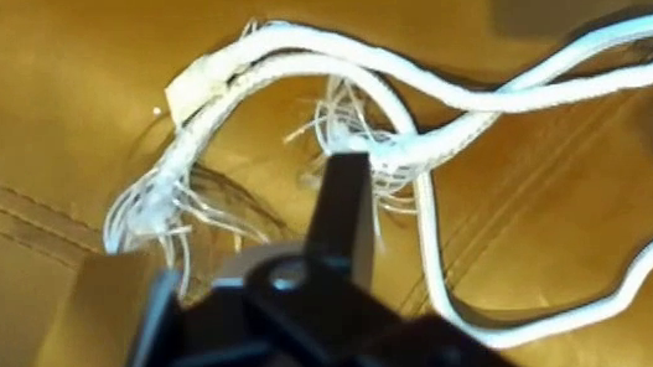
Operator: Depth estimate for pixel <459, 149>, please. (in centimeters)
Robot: Somewhere near 28.5 cm.
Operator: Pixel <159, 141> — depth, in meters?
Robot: Somewhere near 0.303 m.
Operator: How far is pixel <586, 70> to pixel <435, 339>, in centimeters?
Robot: I get 18.3 cm.
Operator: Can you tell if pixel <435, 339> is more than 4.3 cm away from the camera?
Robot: Yes
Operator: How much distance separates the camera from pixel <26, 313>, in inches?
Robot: It's about 12.0 in away.
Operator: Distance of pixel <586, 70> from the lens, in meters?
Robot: Approximately 0.260 m.
